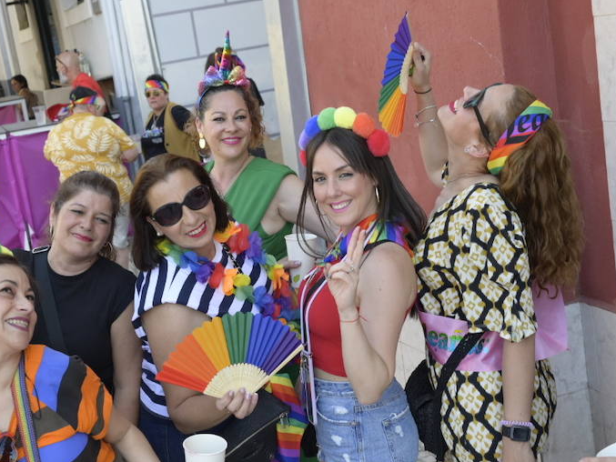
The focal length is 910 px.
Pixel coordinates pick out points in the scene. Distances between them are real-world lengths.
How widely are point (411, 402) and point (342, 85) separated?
9.20 feet

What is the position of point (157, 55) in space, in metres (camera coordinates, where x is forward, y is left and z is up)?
(9.97, 1.66, 1.93)

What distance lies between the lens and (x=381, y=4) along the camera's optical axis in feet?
15.4

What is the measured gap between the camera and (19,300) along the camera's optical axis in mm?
2180

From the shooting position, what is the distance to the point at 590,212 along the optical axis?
3.75 metres

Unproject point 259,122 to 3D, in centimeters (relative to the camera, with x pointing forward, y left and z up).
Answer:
(382, 20, 45)

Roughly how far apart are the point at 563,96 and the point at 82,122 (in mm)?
3830

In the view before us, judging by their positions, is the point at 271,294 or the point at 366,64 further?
the point at 366,64

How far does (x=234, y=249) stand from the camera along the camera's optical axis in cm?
287

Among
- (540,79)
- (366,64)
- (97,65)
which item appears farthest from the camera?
(97,65)

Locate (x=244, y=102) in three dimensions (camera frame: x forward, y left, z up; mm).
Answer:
(3665, 259, 517)

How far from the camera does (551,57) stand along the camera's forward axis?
12.3 ft

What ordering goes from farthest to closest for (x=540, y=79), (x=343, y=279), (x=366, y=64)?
(x=366, y=64)
(x=540, y=79)
(x=343, y=279)

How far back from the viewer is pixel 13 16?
20102 millimetres

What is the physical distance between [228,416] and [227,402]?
0.25 meters

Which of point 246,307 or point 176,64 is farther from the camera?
point 176,64

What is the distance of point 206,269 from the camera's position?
2.71 m

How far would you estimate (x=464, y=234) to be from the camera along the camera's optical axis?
2.59 metres

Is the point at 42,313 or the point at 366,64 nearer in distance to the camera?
the point at 42,313

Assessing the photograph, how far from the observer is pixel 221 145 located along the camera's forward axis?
11.7 ft

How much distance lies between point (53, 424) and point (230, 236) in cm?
93

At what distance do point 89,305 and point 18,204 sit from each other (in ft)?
20.6

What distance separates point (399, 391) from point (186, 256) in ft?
2.47
